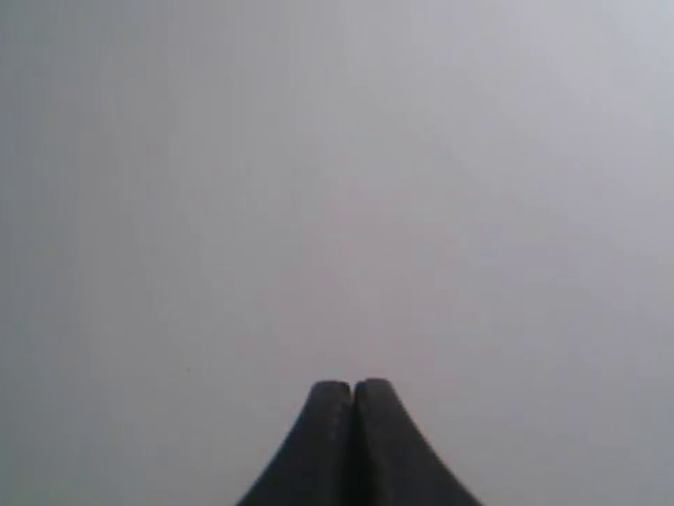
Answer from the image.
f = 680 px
[request] So is the point at x=346, y=370 further from the camera than 600 millimetres, would you say?
[a] No
[b] Yes
[reply] a
[request] What's the straight distance from the point at x=346, y=370 over to the point at x=228, y=45?
[a] 384 millimetres
[b] 204 millimetres
[reply] b
[request] Distance of the point at x=228, y=45 from the lens?
[a] 282 millimetres
[b] 196 millimetres
[c] 408 millimetres
[d] 589 millimetres
[reply] c
[request] the camera and the point at x=596, y=310 less than 150 millimetres apart?
[a] Yes
[b] No
[reply] b
[request] distance camera the point at x=68, y=263
[a] 711 millimetres
[b] 409 millimetres
[c] 1239 millimetres
[d] 235 millimetres
[reply] b
[request] Has the point at x=638, y=202 got more than 180 millimetres of space between it and the camera?
[a] No
[b] Yes
[reply] b
